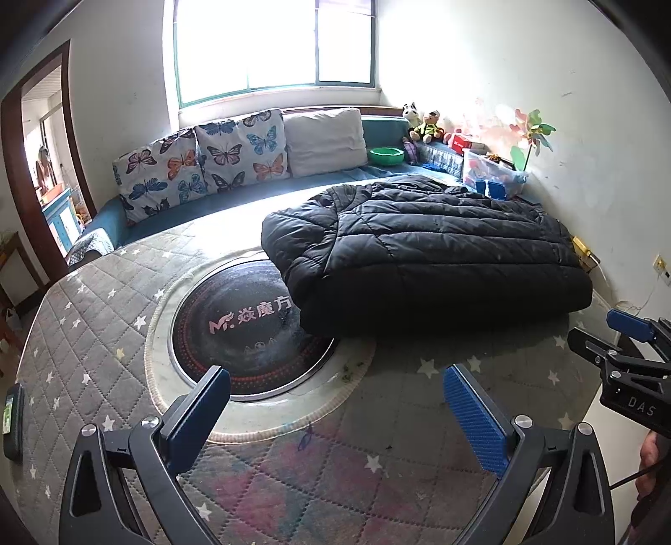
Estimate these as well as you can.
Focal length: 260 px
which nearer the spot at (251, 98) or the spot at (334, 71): spot at (251, 98)
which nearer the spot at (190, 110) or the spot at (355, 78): spot at (190, 110)
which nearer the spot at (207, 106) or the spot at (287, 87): spot at (207, 106)
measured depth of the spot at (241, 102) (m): 1.94
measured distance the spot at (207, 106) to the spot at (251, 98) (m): 0.45
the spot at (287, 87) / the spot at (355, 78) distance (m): 0.95
